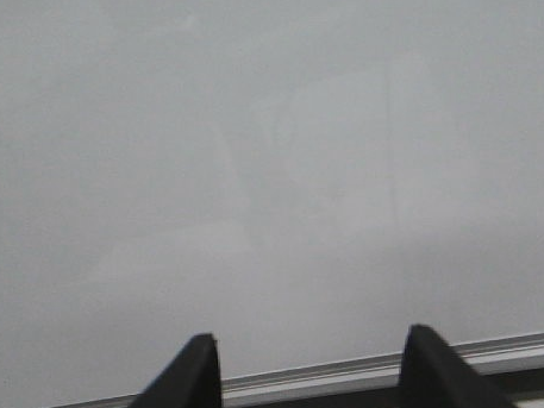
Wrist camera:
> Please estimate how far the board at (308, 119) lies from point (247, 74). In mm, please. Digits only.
34
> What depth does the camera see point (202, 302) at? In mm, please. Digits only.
327
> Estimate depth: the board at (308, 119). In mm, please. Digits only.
267
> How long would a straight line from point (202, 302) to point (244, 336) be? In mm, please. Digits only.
32
